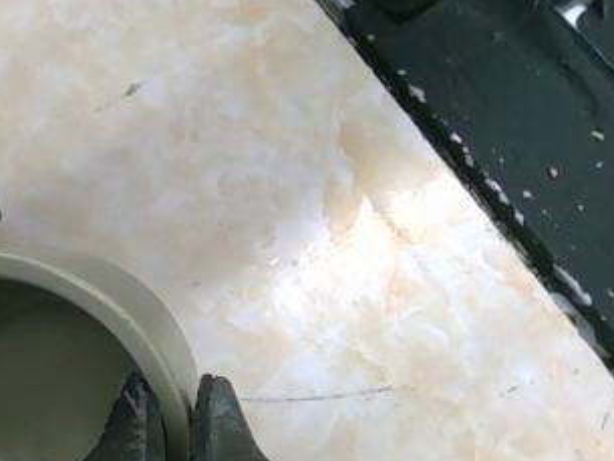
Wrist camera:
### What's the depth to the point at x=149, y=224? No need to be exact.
36 centimetres

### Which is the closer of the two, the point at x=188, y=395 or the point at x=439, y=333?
the point at x=188, y=395

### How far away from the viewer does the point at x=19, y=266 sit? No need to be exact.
13 centimetres

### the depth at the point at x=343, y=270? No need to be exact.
34 centimetres

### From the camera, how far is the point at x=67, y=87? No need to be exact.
38 centimetres

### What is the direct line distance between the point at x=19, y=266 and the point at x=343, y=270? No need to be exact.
22 centimetres

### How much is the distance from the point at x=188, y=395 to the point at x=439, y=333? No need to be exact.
21 centimetres

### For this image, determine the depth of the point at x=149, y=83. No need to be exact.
38 centimetres

